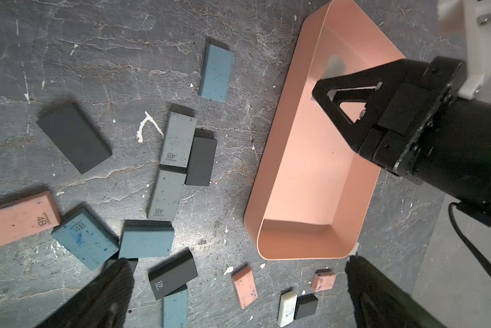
(1) With the salmon-pink storage box at (314, 182) as the goal, is the required motion of the black eraser at (64, 124) to the left or to the right in the image?
(a) left
(b) right
Solution: b
(2) From where the camera sits, is the light blue eraser at (80, 233) farther or closer than the salmon-pink storage box at (314, 182)?
(a) farther
(b) closer
Solution: b
(3) In the frame, is the white eraser at (288, 297) to the right or to the left of the black eraser at (64, 124)?
(a) right
(b) left
Solution: a
